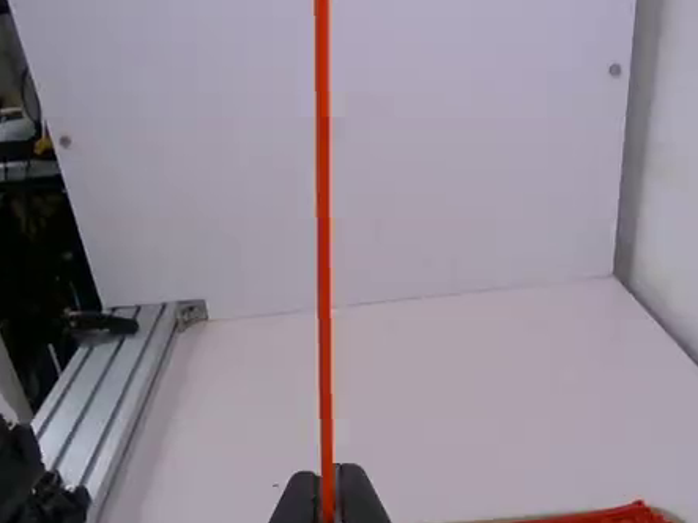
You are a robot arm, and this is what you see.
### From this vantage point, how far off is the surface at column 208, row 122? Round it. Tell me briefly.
82 centimetres from the camera.

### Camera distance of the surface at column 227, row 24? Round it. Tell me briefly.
I'd estimate 77 centimetres.

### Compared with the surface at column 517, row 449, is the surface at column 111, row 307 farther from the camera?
yes

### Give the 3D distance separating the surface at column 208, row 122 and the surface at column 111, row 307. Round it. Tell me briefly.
33 centimetres

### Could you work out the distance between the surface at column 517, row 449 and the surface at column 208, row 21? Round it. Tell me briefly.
Estimated: 62 centimetres.

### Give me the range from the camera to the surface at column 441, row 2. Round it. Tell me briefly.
The surface at column 441, row 2 sits about 77 centimetres away.

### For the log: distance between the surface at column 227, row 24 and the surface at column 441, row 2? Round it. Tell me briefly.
27 centimetres or so.

